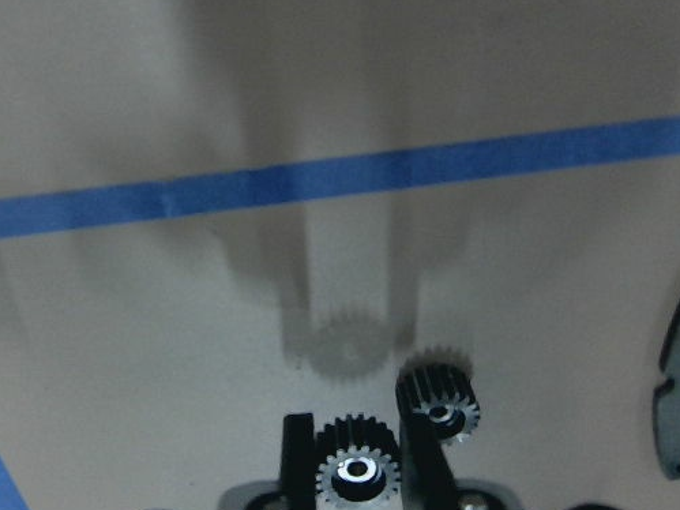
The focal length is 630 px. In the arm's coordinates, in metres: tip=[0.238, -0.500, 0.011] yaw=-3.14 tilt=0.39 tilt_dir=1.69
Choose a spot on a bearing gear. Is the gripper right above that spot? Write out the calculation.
Bearing gear: at (360, 476)
Going straight down, the gripper lands at: (355, 444)
Gap right in the image ≈ 0.002 m
Gap up in the image ≈ -0.010 m
Image right, in the arm's axes = (cos(yaw), sin(yaw)) = (cos(-3.14), sin(-3.14)) = (-1.000, -0.002)
Image up, in the arm's axes = (-sin(yaw), cos(yaw)) = (0.002, -1.000)
Move = gap right × image right + gap up × image up = 0.002 × (-1.000, -0.002) + (-0.010) × (0.002, -1.000) = (-0.002, 0.010) m
Target = tip + move = (0.238, -0.500) + (-0.002, 0.010) = (0.236, -0.490) m
Distance to move = √((-0.002)² + 0.010²) = 0.010 m
Lined up (within 0.02 m)? 0.010 < 0.02, so yes
